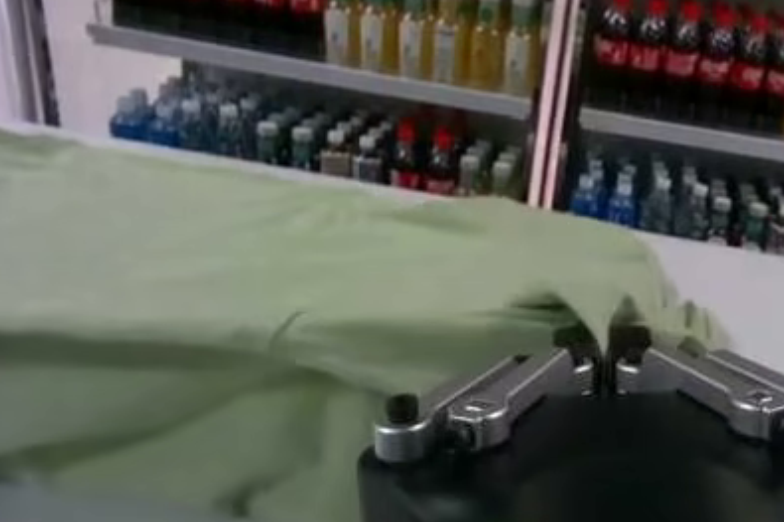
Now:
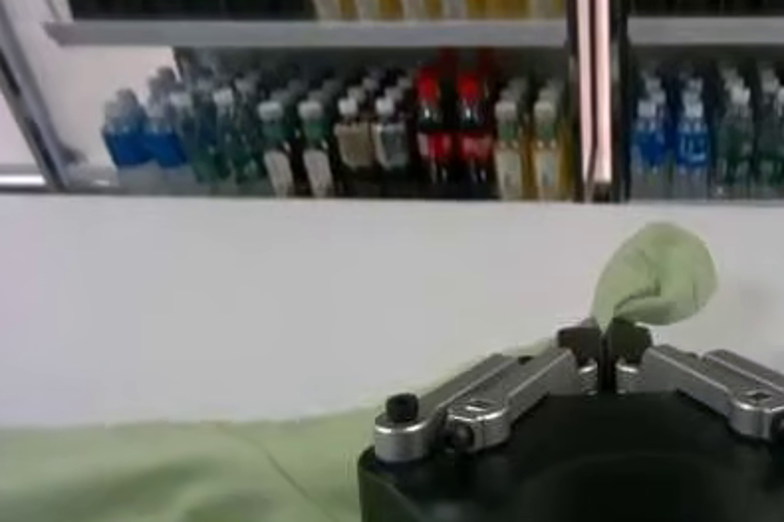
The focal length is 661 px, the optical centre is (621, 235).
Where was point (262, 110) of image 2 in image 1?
[261, 127]
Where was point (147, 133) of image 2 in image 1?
[151, 129]
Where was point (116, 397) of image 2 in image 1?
[245, 246]
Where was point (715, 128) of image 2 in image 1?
[640, 206]
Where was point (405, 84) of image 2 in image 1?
[386, 127]
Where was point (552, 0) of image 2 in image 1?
[523, 82]
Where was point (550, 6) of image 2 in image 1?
[520, 87]
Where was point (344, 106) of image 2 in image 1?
[332, 135]
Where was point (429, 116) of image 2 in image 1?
[404, 156]
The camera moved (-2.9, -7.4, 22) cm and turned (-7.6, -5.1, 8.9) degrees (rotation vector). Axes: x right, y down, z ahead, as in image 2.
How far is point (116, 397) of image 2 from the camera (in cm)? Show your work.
Same point in image 1: (245, 246)
Lens distortion: small
Corrected for the turn = (245, 246) rotated by (7.6, 5.1, -8.9) degrees = (318, 211)
Disparity in x = 318 - 116 = 202 px
Pixels from centre = 318 - 621 = -303 px
Depth = (focal length * move right - pixels from centre * move ahead) / disparity = (661 * (-2.9) - (-303) * 22) / 202 = (-1916.9 - (-6666)) / 202 = 4749.1 / 202 = 23.5 cm
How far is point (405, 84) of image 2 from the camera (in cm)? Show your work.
Same point in image 1: (386, 127)
Lens distortion: small
Corrected for the turn = (386, 127) rotated by (7.6, 5.1, -8.9) degrees = (424, 73)
Disparity in x = 424 - 405 = 19 px
Pixels from centre = 424 - 621 = -197 px
Depth = (focal length * move right - pixels from centre * move ahead) / disparity = (661 * (-2.9) - (-197) * 22) / 19 = (-1916.9 - (-4334)) / 19 = 2417.1 / 19 = 127.2 cm
